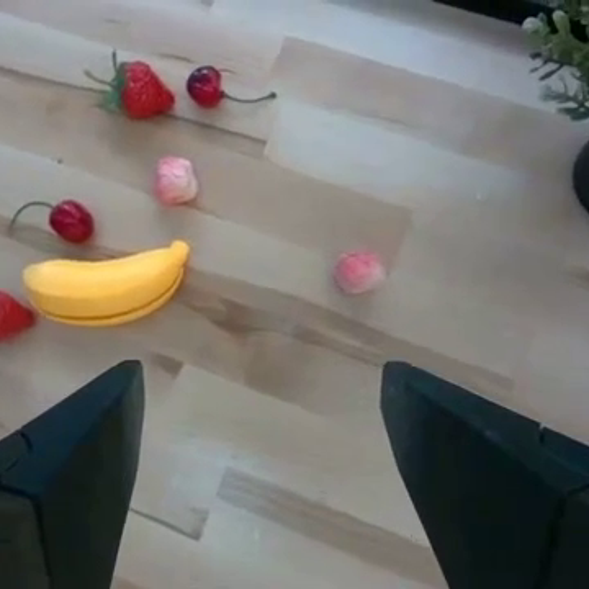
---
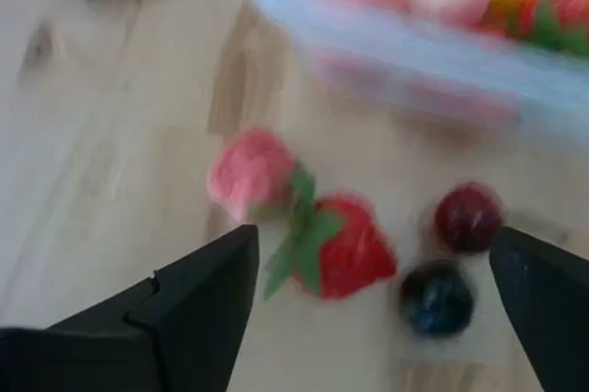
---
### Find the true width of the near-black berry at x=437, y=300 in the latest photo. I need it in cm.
2.2

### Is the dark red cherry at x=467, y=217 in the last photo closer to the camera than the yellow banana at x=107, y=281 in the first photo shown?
yes

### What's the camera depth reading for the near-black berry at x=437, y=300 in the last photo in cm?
12.1

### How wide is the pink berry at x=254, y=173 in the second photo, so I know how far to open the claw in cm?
2.8

